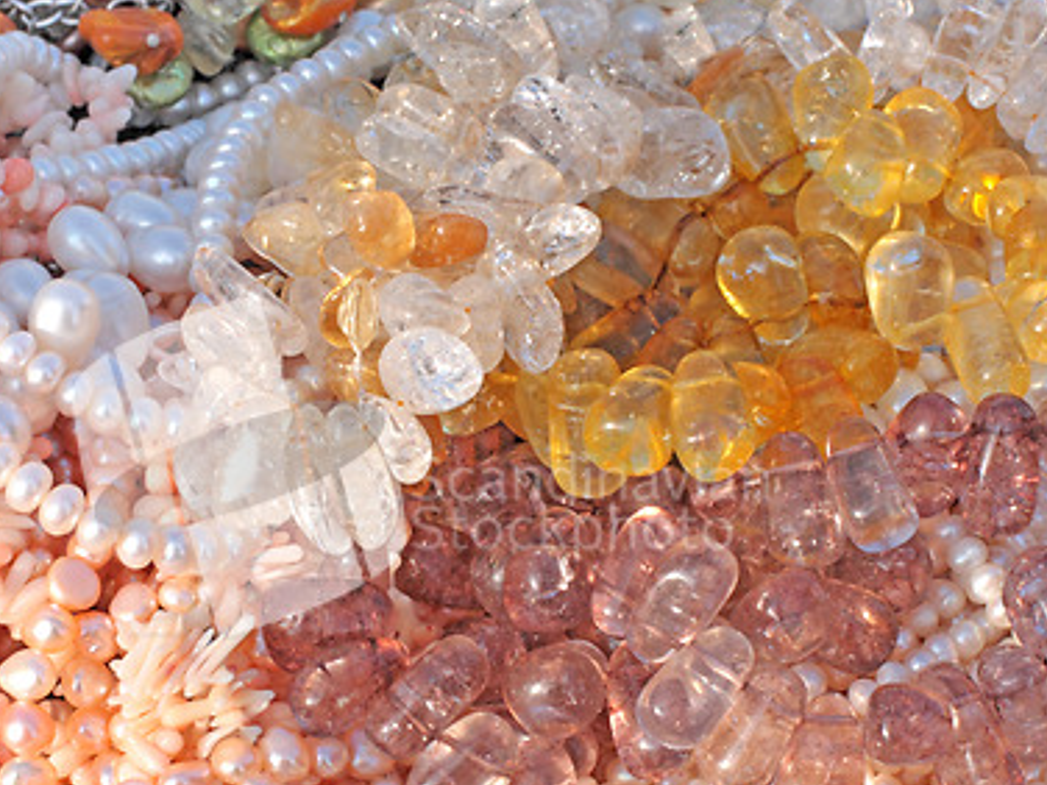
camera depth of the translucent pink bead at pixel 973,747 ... 0.27 meters
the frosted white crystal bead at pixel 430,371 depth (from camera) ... 0.28 meters
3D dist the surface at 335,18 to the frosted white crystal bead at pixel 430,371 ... 0.09 meters
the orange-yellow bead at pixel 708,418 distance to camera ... 0.28 meters
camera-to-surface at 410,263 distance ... 0.29 meters
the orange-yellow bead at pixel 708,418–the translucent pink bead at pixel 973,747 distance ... 0.05 meters
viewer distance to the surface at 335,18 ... 0.34 meters
